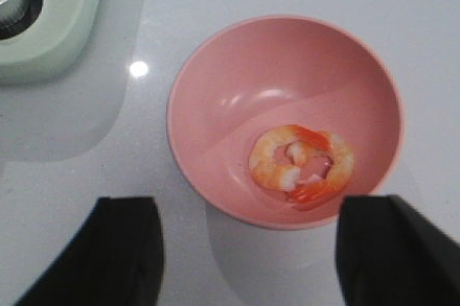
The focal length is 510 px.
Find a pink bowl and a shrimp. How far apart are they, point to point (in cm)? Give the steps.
Pink bowl: at (267, 72), depth ≈ 34.3 cm
Shrimp: at (274, 175), depth ≈ 32.2 cm
Gap across the image ≈ 6.6 cm
Depth gap = 34.3 - 32.2 = 2.1 cm
Straight-line distance = sqrt(gap across the image^2 + depth gap^2) = sqrt(6.6^2 + 2.1^2) = 6.9 cm
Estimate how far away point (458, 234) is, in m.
0.316
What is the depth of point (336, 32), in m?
0.320
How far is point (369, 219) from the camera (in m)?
0.103
